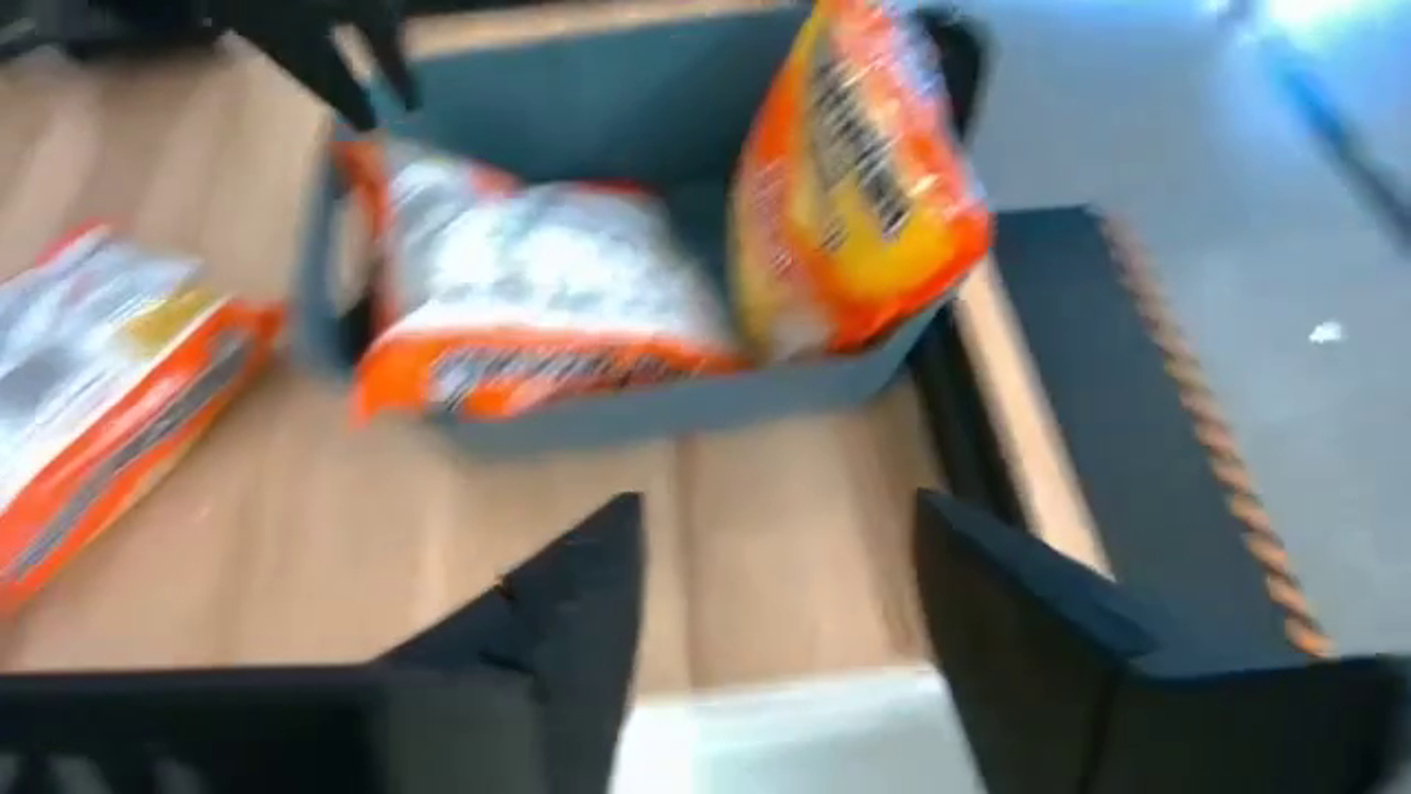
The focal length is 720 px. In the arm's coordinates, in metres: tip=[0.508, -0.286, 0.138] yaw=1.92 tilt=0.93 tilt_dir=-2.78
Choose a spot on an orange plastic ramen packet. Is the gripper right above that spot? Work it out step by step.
Orange plastic ramen packet: at (860, 219)
Where the gripper would land: (762, 691)
Gap right in the picture ≈ 0.029 m
Gap up in the picture ≈ 0.110 m
Picture right, in the arm's axes = (cos(yaw), sin(yaw)) = (cos(1.92), sin(1.92)) = (-0.342, 0.940)
Picture up, in the arm's axes = (-sin(yaw), cos(yaw)) = (-0.940, -0.342)
Move = gap right · picture right + gap up · picture up = 0.029 · (-0.342, 0.940) + 0.110 · (-0.940, -0.342) = (-0.113, -0.010) m
Target = tip + move = (0.508, -0.286) + (-0.113, -0.010) = (0.395, -0.296) m
Distance to move = √((-0.113)² + (-0.010)²) = 0.113 m
Lined up (within 0.02 m)? 0.113 ≥ 0.02, so no
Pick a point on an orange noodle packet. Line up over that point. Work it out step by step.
Orange noodle packet: at (545, 301)
Where the gripper would land: (762, 691)
Gap right in the picture ≈ -0.063 m
Gap up in the picture ≈ 0.094 m
Picture right, in the arm's axes = (cos(yaw), sin(yaw)) = (cos(1.92), sin(1.92)) = (-0.342, 0.940)
Picture up, in the arm's axes = (-sin(yaw), cos(yaw)) = (-0.940, -0.342)
Move = gap right · picture right + gap up · picture up = -0.063 · (-0.342, 0.940) + 0.094 · (-0.940, -0.342) = (-0.067, -0.091) m
Target = tip + move = (0.508, -0.286) + (-0.067, -0.091) = (0.441, -0.377) m
Distance to move = √((-0.067)² + (-0.091)²) = 0.113 m
Lined up already (within 0.02 m)? 0.113 ≥ 0.02, so no
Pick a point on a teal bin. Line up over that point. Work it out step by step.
Teal bin: at (625, 102)
Where the gripper would land: (762, 691)
Gap right in the picture ≈ -0.050 m
Gap up in the picture ≈ 0.213 m
Picture right, in the arm's axes = (cos(yaw), sin(yaw)) = (cos(1.92), sin(1.92)) = (-0.342, 0.940)
Picture up, in the arm's axes = (-sin(yaw), cos(yaw)) = (-0.940, -0.342)
Move = gap right · picture right + gap up · picture up = -0.050 · (-0.342, 0.940) + 0.213 · (-0.940, -0.342) = (-0.183, -0.120) m
Target = tip + move = (0.508, -0.286) + (-0.183, -0.120) = (0.325, -0.406) m
Distance to move = √((-0.183)² + (-0.120)²) = 0.219 m
Lined up already (within 0.02 m)? 0.219 ≥ 0.02, so no
